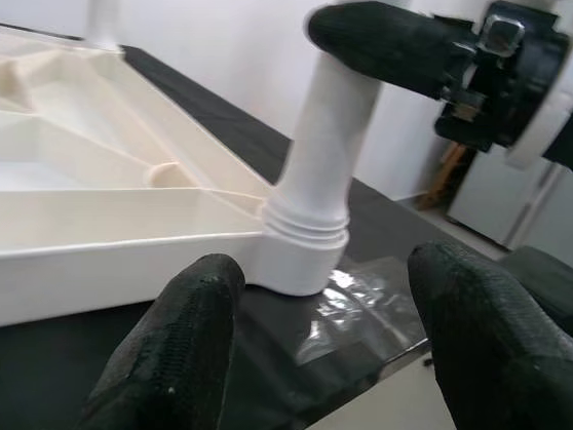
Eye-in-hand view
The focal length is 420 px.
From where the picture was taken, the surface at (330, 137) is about 23 centimetres away.
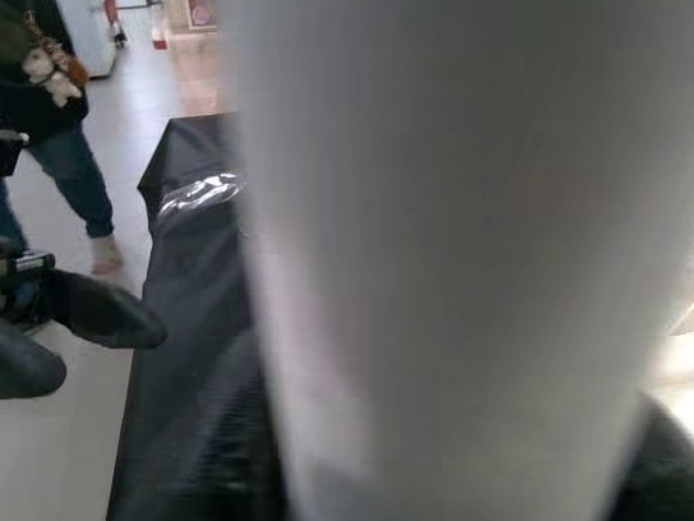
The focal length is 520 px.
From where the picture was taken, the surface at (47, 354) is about 19 centimetres away.
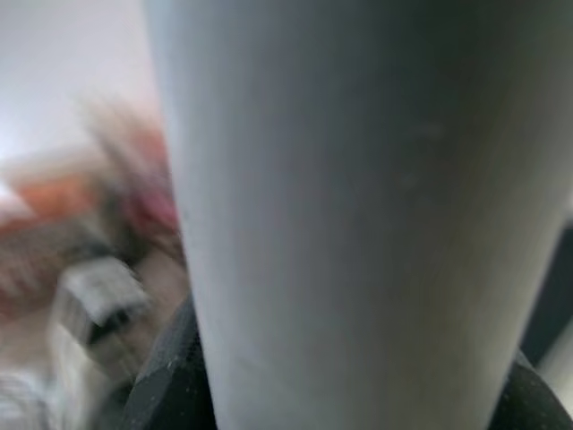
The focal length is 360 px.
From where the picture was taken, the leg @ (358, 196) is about 5 centimetres away.
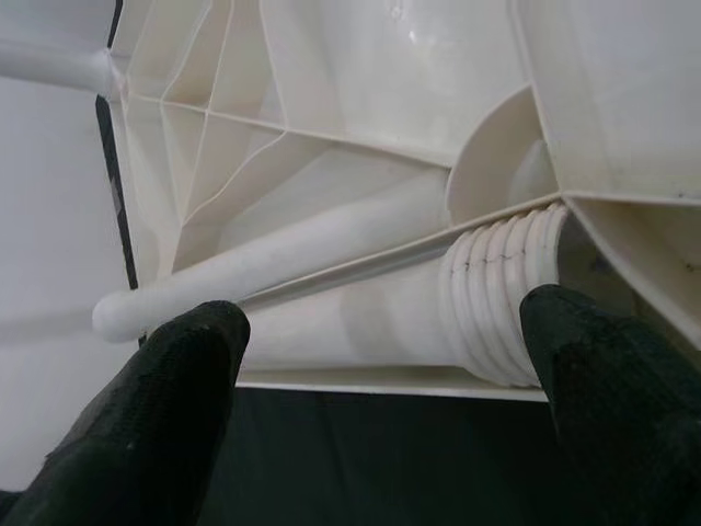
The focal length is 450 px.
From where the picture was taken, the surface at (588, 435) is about 7 centimetres away.
